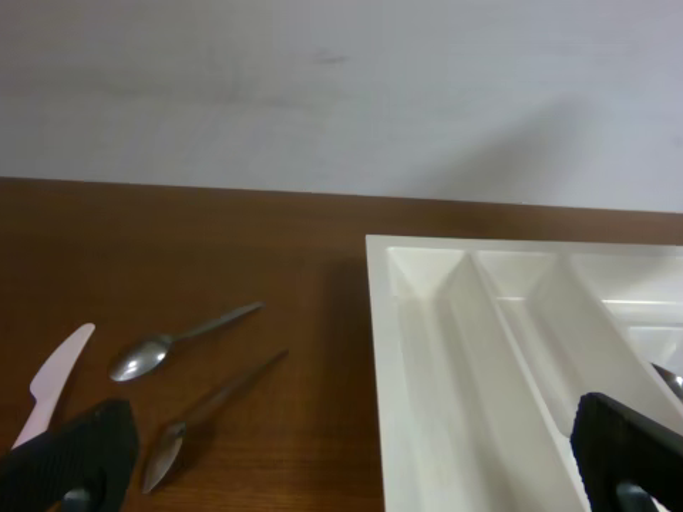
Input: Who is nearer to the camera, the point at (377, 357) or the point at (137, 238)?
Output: point at (377, 357)
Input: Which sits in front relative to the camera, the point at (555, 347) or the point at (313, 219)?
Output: point at (555, 347)
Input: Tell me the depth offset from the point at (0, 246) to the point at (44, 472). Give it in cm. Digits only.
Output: -40.8
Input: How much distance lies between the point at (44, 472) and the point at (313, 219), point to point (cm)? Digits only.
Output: 48.9
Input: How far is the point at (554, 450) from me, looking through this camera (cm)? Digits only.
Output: 24.4
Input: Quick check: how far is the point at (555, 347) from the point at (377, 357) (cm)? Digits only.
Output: 18.0
